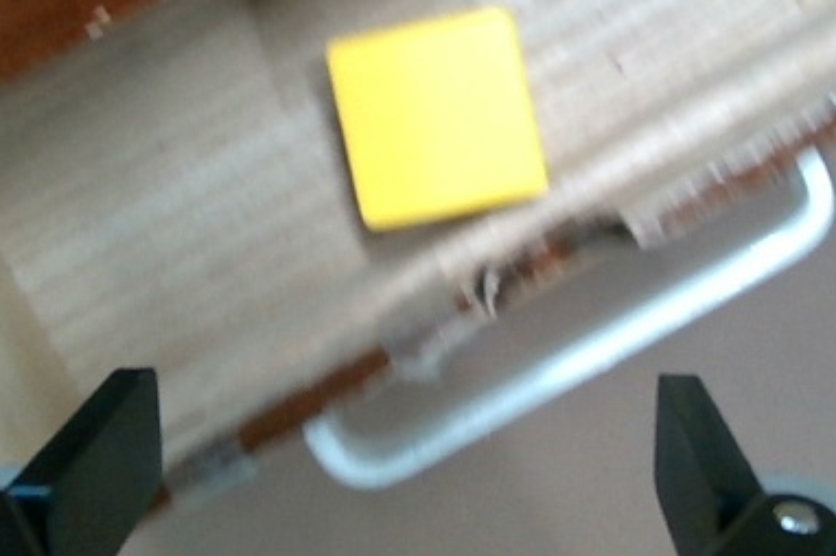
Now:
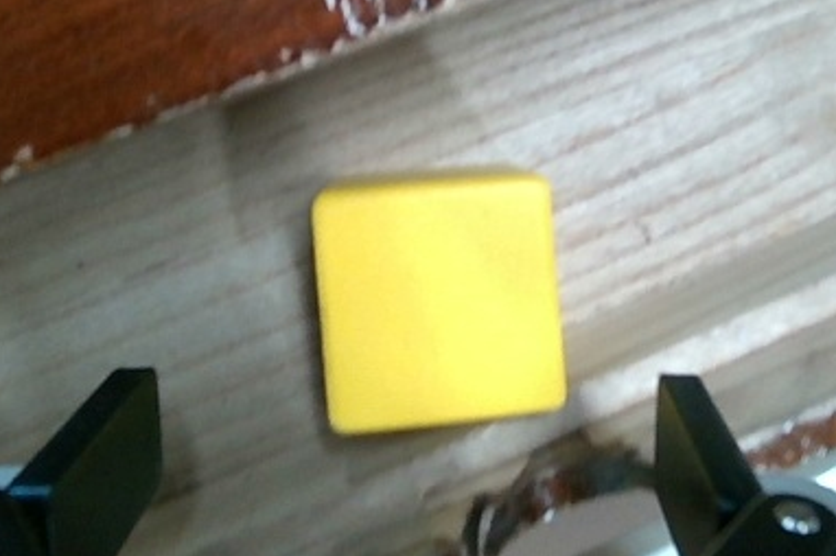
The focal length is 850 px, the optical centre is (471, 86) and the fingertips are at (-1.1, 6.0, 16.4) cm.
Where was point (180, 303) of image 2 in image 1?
[243, 168]
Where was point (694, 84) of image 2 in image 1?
out of view
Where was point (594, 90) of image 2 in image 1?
out of view
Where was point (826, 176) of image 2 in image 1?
[772, 2]
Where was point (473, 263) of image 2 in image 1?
[459, 85]
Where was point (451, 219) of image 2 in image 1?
[438, 53]
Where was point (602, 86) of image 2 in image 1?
out of view
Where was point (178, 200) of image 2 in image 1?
[230, 86]
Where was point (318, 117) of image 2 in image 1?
[332, 3]
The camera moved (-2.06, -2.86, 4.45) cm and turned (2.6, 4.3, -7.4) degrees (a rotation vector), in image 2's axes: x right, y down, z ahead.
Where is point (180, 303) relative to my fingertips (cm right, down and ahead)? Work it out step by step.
Same point in image 1: (243, 168)
Lens distortion: small
With the camera's turn undone = (243, 168) rotated by (-2.6, -4.3, 7.4) degrees = (160, 174)
Parallax in y = 174 - 303 = -129 px
Pixels from centre = 174 - 86 = 88 px
Depth = (focal length · move down - pixels from centre · move ahead) / parallax = (850 · (-2.86) - 88 · 4.45) / (-129) = (-2431 - 391.6) / (-129) = -2822.6 / (-129) = 21.9 cm
Right of the camera = (x - centre x) · depth / focal length = (180 - 471) · 21.9 / 850 = -7.5 cm
Down from the camera = (y - centre y) · depth / focal length = (303 - 86) · 21.9 / 850 = 5.6 cm
Offset = (right, down, depth) - fingertips = (-7.5, 5.6, 21.9) - (-1.1, 6.0, 16.4) = (-6.4, -0.4, 5.5) cm
Would closing now pinch that exact spot? no
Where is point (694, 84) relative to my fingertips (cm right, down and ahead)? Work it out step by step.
Same point in image 1: out of view, so can't triangulate
Depth ≈ 23.1 cm
Right of the camera = (x - centre x) · depth / focal length = (694 - 471) · 23.1 / 850 = 6.1 cm
Down from the camera = (y - centre y) · depth / focal length = (84 - 86) · 23.1 / 850 = -0.1 cm
Offset = (right, down, depth) - fingertips = (6.1, -0.1, 23.1) - (-1.1, 6.0, 16.4) = (7.2, -6.1, 6.7) cm
Would closing now pinch that exact spot? no
